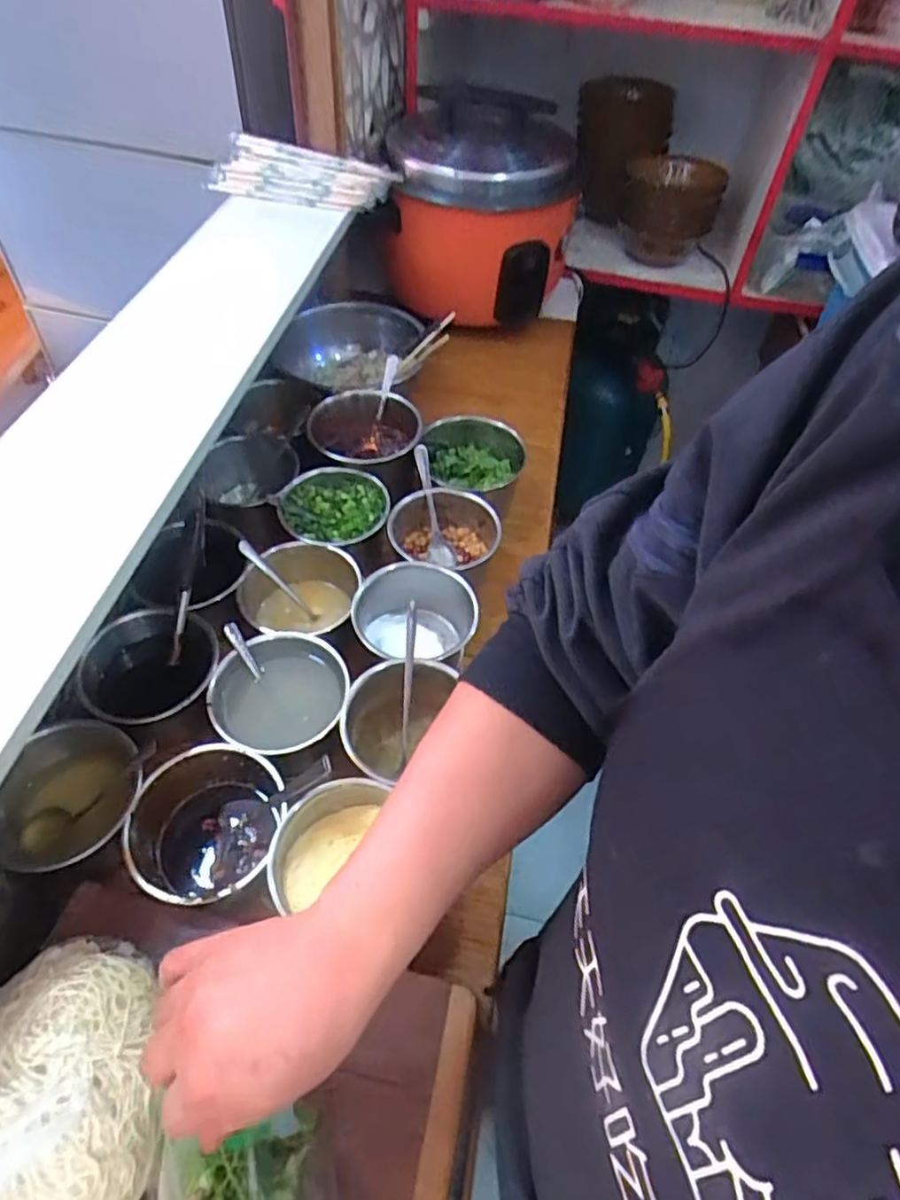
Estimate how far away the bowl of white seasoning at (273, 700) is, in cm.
67.7
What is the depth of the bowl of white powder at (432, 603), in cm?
75.7
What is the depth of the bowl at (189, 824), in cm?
60.7
